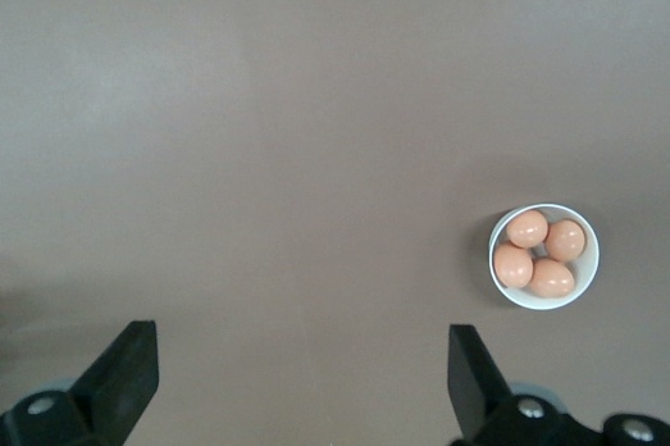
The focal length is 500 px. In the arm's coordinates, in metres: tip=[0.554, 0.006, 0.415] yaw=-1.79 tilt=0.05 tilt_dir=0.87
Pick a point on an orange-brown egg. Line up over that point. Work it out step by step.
Orange-brown egg: pixel (551, 281)
Spot straight below the gripper: (344, 173)
Error right in the picture ≈ 0.219 m
Error up in the picture ≈ -0.111 m
Picture right, in the arm's axes = (cos(yaw), sin(yaw)) = (cos(-1.79), sin(-1.79)) = (-0.217, -0.976)
Picture up, in the arm's axes = (-sin(yaw), cos(yaw)) = (0.976, -0.217)
Move = error right × picture right + error up × picture up = 0.219 × (-0.217, -0.976) + (-0.111) × (0.976, -0.217) = (-0.156, -0.190) m
Target = tip + move = (0.554, 0.006) + (-0.156, -0.190) = (0.398, -0.184) m
Distance to move = √((-0.156)² + (-0.190)²) = 0.246 m
Lined up already (within 0.02 m)? 0.246 ≥ 0.02, so no
